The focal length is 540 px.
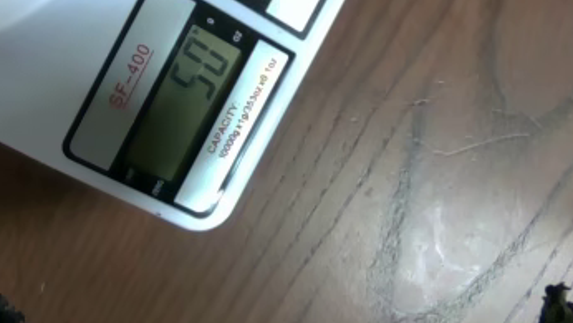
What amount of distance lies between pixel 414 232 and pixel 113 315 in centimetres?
12.3

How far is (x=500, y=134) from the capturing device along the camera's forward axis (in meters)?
0.22

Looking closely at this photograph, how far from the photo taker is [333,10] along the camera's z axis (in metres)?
0.19

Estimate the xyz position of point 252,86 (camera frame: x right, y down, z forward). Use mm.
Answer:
(-12, -26, 189)

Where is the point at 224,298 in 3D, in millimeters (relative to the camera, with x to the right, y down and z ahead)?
(-24, 54, 213)

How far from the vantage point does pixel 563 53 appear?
221 mm

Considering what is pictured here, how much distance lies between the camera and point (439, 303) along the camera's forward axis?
0.23 metres

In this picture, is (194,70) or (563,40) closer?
(194,70)

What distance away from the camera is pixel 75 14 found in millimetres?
170

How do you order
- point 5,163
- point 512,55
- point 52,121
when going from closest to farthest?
point 52,121, point 5,163, point 512,55

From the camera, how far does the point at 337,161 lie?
0.21 meters

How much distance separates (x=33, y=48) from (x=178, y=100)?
48 mm

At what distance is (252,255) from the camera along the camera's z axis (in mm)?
213

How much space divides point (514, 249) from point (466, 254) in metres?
0.02

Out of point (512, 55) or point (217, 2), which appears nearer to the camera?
point (217, 2)

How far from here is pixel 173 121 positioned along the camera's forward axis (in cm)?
18.4

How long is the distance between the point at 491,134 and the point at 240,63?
4.25 inches

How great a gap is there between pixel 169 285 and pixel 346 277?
7.0 cm

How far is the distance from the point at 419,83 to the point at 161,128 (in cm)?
10.3

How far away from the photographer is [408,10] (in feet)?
0.69

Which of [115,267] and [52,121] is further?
[115,267]

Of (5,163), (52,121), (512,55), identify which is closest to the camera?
(52,121)

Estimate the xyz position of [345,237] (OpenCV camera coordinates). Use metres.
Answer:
(0.023, 0.030, 0.217)
